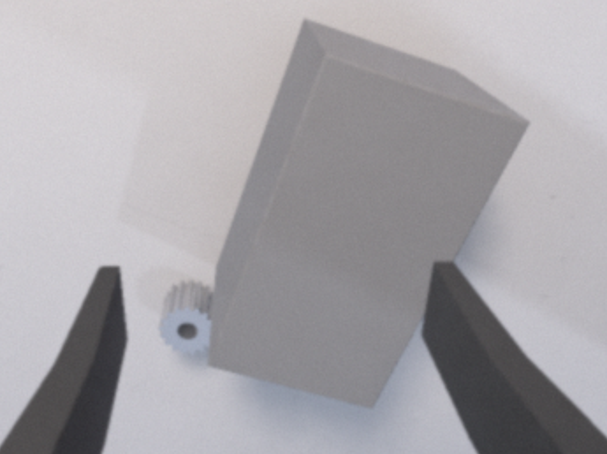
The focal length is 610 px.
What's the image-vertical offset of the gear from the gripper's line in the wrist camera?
86 millimetres down
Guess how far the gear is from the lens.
268 millimetres
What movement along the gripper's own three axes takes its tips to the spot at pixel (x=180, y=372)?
34 millimetres to the left, 141 millimetres down, 140 millimetres forward
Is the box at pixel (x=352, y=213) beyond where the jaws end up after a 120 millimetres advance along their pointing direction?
no
